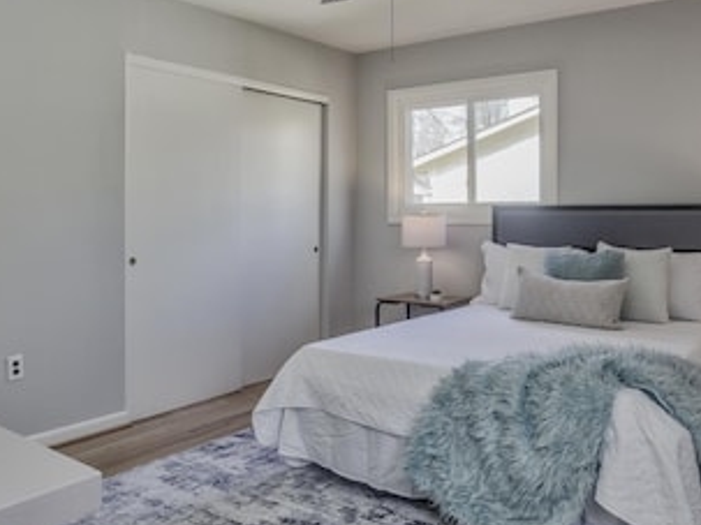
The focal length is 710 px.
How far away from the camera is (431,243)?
4.78m

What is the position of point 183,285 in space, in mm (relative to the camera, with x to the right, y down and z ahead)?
(-1017, 128, 4309)

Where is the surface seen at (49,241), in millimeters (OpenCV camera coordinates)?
(-1519, -114, 3541)

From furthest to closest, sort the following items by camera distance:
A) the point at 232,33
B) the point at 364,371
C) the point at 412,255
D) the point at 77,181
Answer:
the point at 412,255
the point at 232,33
the point at 77,181
the point at 364,371

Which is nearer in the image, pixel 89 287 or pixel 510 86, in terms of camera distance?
pixel 89 287

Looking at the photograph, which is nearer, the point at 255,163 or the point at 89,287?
the point at 89,287

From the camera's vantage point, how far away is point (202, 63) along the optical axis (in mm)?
4254

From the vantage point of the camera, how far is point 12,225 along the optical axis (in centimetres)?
337

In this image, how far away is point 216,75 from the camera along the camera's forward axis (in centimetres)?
435

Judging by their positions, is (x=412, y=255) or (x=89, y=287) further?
(x=412, y=255)

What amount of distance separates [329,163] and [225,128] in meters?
1.08

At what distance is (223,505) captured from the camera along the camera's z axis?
2922 millimetres

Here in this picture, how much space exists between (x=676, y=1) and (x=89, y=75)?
338cm

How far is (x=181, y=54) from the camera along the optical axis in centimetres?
412

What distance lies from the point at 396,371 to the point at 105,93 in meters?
2.17

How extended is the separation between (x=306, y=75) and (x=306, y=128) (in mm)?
390

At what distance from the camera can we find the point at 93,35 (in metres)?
3.64

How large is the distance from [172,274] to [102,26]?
1.46m

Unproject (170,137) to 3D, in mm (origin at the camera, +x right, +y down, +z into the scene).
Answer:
(-1077, -752, 4137)

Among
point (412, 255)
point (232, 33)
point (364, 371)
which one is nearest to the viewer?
point (364, 371)

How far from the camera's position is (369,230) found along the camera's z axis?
5.55 m

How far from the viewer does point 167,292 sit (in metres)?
4.21

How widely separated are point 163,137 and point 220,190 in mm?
565
